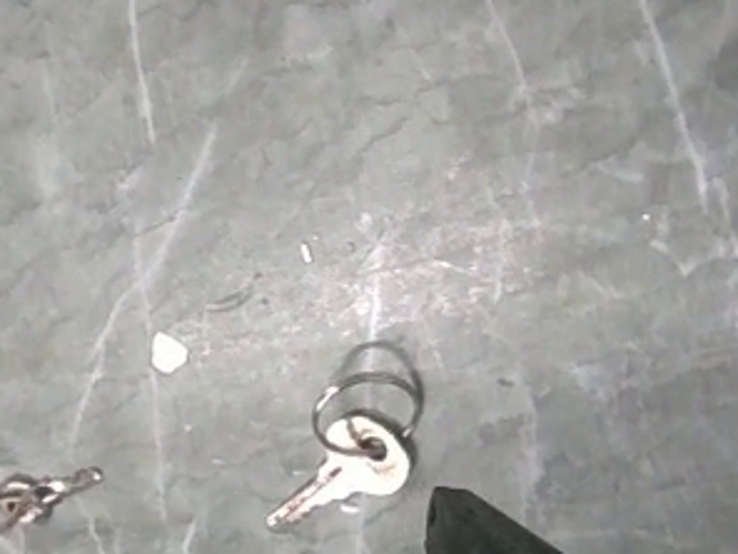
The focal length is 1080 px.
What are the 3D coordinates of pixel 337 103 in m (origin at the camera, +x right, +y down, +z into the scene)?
(-0.007, -0.033, 0.212)

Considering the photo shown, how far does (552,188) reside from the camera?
0.685 ft

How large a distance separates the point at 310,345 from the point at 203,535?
6.5 centimetres

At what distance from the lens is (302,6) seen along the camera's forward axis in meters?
0.21

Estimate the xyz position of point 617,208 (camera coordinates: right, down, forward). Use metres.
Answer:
(0.044, -0.012, 0.207)

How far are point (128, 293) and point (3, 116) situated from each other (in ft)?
0.16

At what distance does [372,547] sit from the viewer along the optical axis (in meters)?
0.25

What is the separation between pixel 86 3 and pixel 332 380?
0.09 m

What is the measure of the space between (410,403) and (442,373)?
0.035 ft

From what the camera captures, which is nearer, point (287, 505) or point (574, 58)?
point (574, 58)

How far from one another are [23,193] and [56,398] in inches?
2.11

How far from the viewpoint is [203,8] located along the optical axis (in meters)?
0.21

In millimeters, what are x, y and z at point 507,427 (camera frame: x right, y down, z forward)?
(28, 32, 231)

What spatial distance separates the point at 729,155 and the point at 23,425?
17.3cm

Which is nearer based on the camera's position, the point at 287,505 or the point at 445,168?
the point at 445,168

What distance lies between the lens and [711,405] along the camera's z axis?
8.57 inches

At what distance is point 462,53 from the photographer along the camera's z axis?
0.20 metres

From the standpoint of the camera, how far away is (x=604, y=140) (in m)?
0.20

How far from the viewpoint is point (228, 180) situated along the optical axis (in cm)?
22.5

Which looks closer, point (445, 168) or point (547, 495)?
point (445, 168)

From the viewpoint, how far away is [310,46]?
0.687 feet
